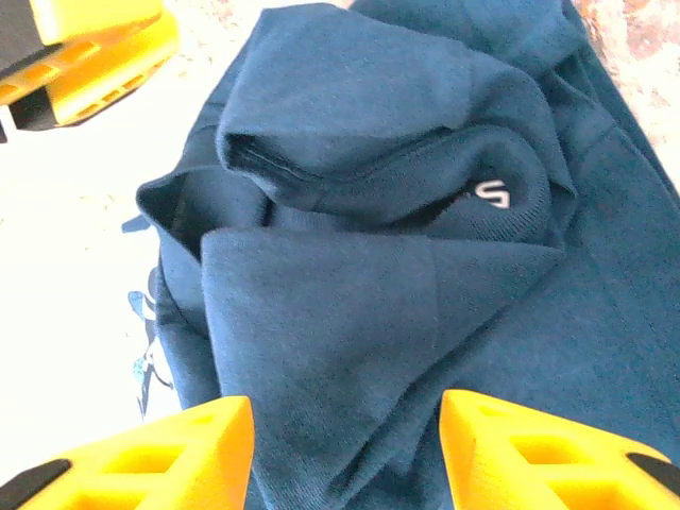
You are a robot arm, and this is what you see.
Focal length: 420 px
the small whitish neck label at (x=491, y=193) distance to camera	6 in
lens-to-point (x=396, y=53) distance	5 in
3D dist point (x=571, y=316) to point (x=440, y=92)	3 in
